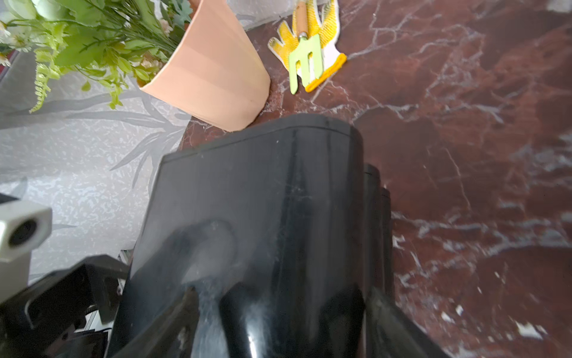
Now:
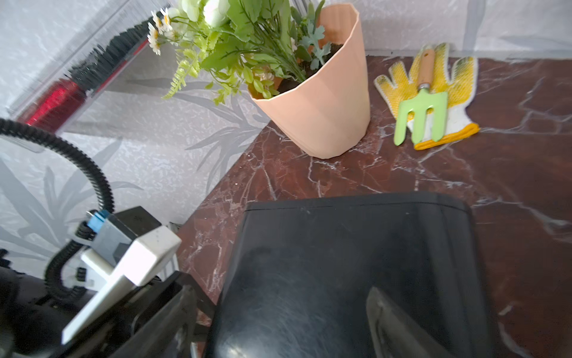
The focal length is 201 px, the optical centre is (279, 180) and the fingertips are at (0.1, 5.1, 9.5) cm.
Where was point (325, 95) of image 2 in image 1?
[204, 63]
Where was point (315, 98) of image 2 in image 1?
[194, 68]
